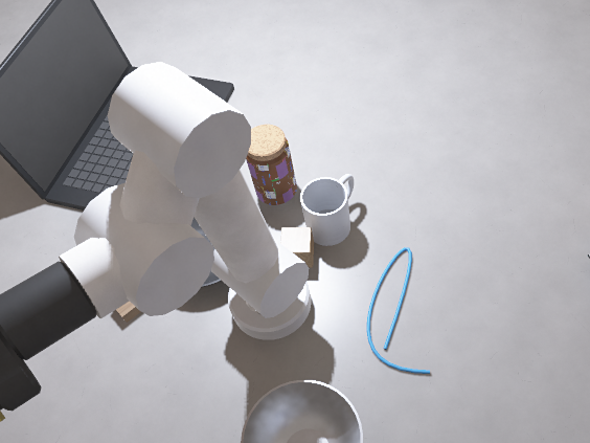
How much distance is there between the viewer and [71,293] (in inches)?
22.52

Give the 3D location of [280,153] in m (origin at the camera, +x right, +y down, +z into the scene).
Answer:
(-0.021, -0.102, 0.968)

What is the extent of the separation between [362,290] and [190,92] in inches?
18.48

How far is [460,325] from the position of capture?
89.7cm

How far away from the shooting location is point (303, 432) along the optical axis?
837 mm

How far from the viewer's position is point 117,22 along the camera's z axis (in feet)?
4.538

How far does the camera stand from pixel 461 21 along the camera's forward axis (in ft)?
4.126

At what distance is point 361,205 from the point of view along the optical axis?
103.7 centimetres

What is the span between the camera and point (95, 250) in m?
0.588

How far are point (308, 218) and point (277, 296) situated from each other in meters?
0.163

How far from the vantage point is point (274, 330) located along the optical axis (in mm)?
896

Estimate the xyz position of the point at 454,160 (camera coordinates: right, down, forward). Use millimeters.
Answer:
(269, -102, 1065)

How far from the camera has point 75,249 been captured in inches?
23.40

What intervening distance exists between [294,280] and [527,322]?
34.0 centimetres

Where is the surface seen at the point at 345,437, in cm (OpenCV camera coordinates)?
(6.5, 27.8, 81.2)
